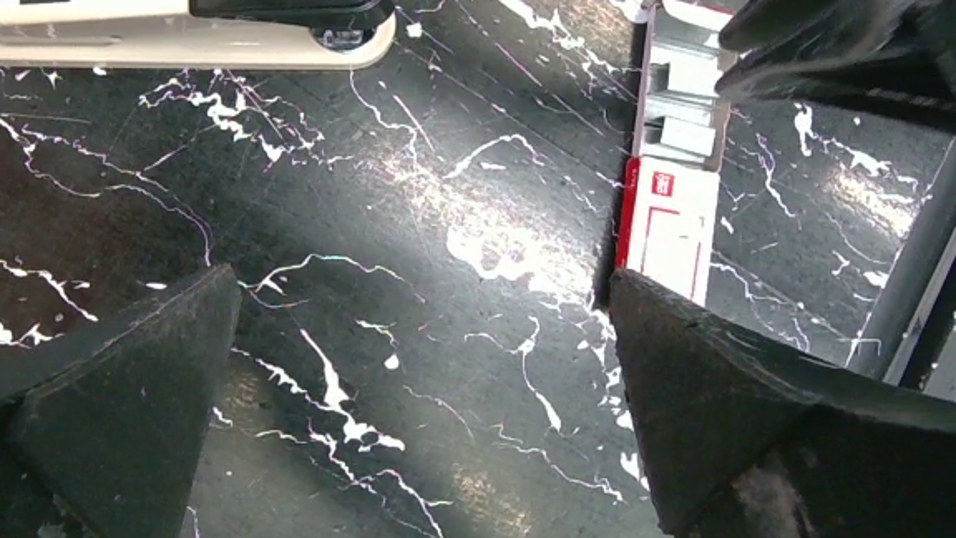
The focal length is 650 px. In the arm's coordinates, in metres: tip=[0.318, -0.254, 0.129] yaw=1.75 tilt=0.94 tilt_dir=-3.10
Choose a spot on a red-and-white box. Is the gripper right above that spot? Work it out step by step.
Red-and-white box: pixel (681, 117)
Spot straight below the gripper: (367, 264)
Offset right in the picture: about 0.138 m
Offset up in the picture: about 0.066 m
Picture right, in the arm's axes = (cos(yaw), sin(yaw)) = (cos(1.75), sin(1.75)) = (-0.178, 0.984)
Picture up, in the arm's axes = (-sin(yaw), cos(yaw)) = (-0.984, -0.178)
Move = offset right * picture right + offset up * picture up = 0.138 * (-0.178, 0.984) + 0.066 * (-0.984, -0.178) = (-0.090, 0.124) m
Target = tip + move = (0.318, -0.254) + (-0.090, 0.124) = (0.228, -0.130) m
Length of the move = sqrt((-0.090)^2 + 0.124^2) = 0.153 m
Lined up (within 0.02 m)? 0.153 >= 0.02, so no
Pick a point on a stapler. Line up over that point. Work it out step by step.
Stapler: pixel (271, 0)
Spot straight below the gripper: (367, 264)
Offset right in the picture: about -0.038 m
Offset up in the picture: about 0.084 m
Picture right, in the arm's axes = (cos(yaw), sin(yaw)) = (cos(1.75), sin(1.75)) = (-0.178, 0.984)
Picture up, in the arm's axes = (-sin(yaw), cos(yaw)) = (-0.984, -0.178)
Move = offset right * picture right + offset up * picture up = -0.038 * (-0.178, 0.984) + 0.084 * (-0.984, -0.178) = (-0.076, -0.052) m
Target = tip + move = (0.318, -0.254) + (-0.076, -0.052) = (0.242, -0.306) m
Length of the move = sqrt((-0.076)^2 + (-0.052)^2) = 0.092 m
Lined up to begin with (within 0.02 m)? 0.092 >= 0.02, so no
